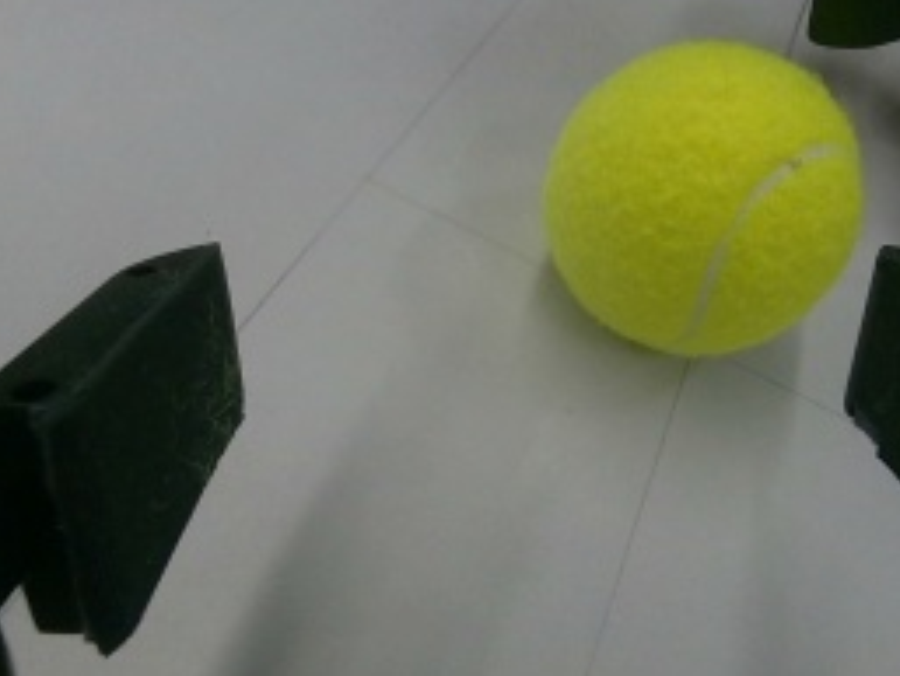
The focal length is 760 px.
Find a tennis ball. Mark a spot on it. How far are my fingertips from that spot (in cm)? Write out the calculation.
Where the fingertips would meet: at (530, 321), depth ≈ 10.8 cm
Tennis ball: at (702, 187), depth ≈ 13.7 cm
Ahead = object depth − fingertip depth = 13.7 − 10.8 = 2.9 cm
Right of the fingertips ≈ 3.2 cm
Down from the fingertips ≈ -2.5 cm
Total distance = √(ahead² + right² + down²) = √(2.9² + 3.2² + (-2.5)²) = 5.0 cm
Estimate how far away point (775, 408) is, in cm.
18.4
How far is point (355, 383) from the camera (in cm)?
16.0
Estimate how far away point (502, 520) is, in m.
0.150
